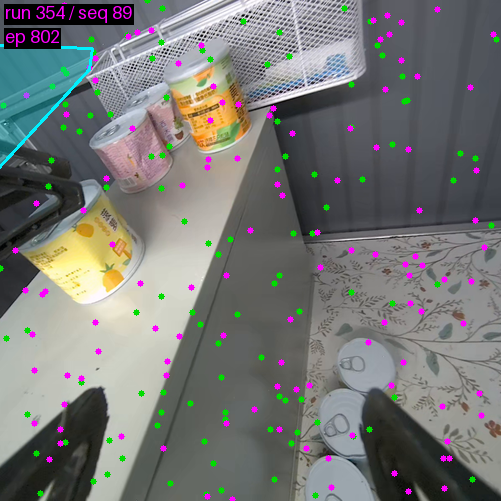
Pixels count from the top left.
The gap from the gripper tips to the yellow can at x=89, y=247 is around 0.16 meters.
